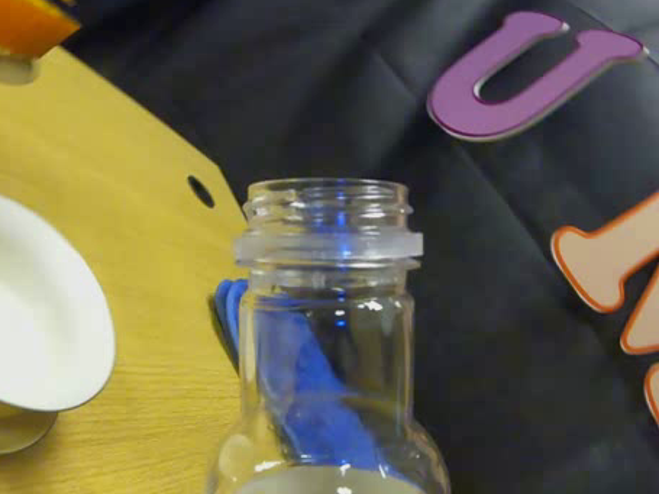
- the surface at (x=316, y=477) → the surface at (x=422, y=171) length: 51.8 cm
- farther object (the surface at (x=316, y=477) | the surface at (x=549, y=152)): the surface at (x=549, y=152)
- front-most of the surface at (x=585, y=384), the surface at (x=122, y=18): the surface at (x=585, y=384)
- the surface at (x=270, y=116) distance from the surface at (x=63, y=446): 61.0 cm
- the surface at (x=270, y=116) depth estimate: 66.2 cm
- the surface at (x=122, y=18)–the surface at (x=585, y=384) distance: 82.3 cm
